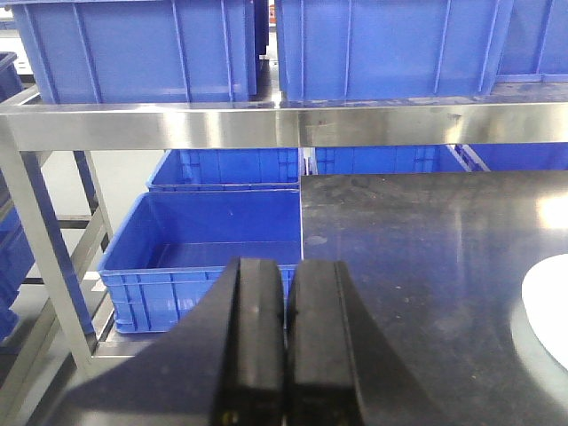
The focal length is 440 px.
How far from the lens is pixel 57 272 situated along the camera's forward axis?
2.552ft

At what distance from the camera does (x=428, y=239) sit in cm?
50.3

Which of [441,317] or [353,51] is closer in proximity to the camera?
[441,317]

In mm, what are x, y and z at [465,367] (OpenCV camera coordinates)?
(154, 139, 351)

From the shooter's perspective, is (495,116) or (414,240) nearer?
(414,240)

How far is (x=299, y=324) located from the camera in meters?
0.087

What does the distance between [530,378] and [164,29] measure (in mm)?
584

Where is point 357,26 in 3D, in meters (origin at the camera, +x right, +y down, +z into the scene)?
(0.119, -0.238, 0.620)

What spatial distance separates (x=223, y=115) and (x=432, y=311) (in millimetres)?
375

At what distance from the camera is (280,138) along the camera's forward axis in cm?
63.2

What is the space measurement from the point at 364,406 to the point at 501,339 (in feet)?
1.218

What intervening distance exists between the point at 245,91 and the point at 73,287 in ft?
1.633

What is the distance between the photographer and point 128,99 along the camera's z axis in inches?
26.19

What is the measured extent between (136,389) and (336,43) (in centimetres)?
63.1

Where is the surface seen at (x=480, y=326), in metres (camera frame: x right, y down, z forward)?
(0.183, 0.116, 0.388)

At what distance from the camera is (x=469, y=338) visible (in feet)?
1.235

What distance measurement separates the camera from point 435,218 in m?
0.540

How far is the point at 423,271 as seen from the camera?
1.493 ft

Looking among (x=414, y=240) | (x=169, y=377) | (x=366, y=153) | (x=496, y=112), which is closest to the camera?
(x=169, y=377)

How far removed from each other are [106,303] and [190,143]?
57.9 centimetres

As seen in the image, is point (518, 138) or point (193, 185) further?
point (193, 185)

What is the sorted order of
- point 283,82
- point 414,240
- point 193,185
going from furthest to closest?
point 193,185 > point 283,82 > point 414,240

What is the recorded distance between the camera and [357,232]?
0.520 meters
